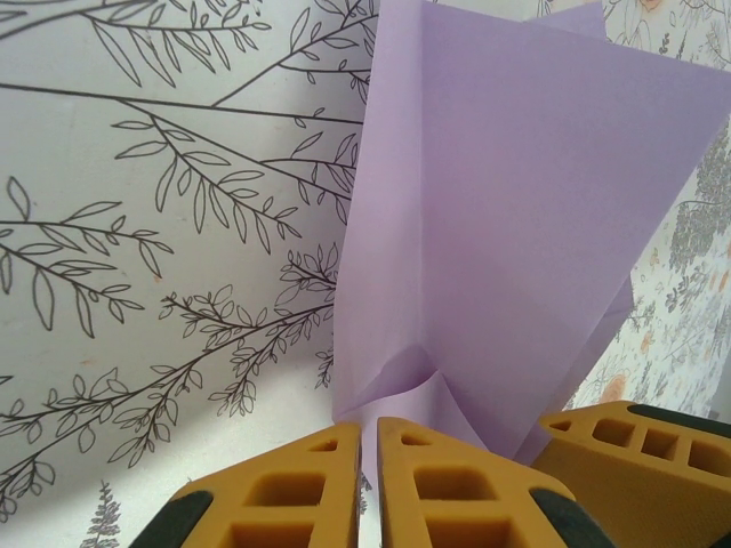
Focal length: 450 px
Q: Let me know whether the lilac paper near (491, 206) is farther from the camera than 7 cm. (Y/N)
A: Y
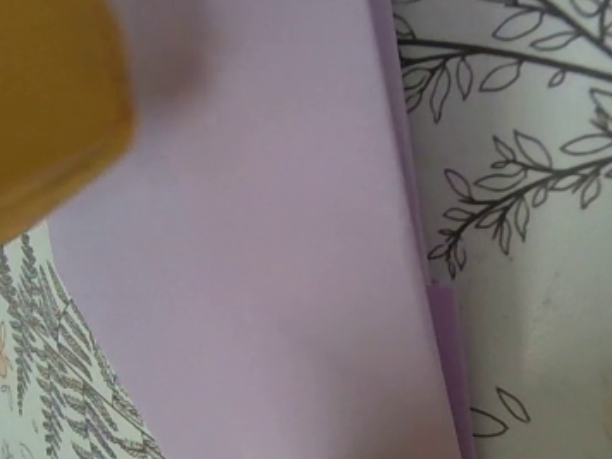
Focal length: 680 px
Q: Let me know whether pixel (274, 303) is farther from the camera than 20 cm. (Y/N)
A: N
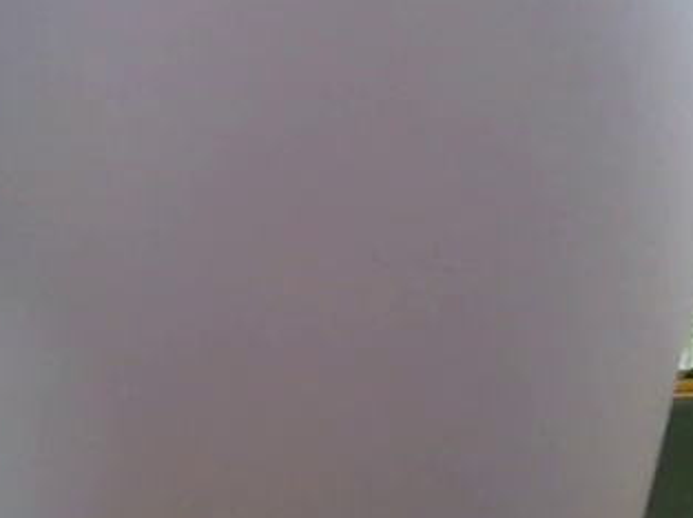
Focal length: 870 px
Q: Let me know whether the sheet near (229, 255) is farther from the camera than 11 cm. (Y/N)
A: N
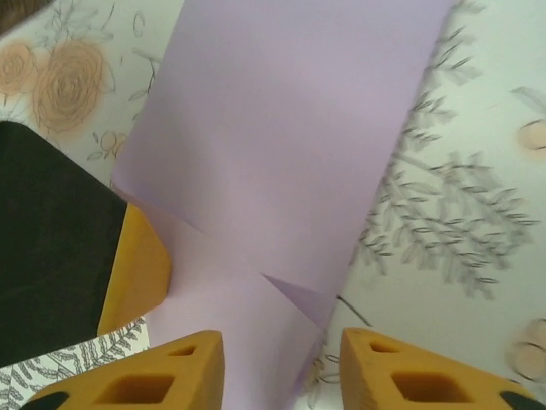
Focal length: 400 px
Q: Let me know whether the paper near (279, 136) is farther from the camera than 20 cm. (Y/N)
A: N
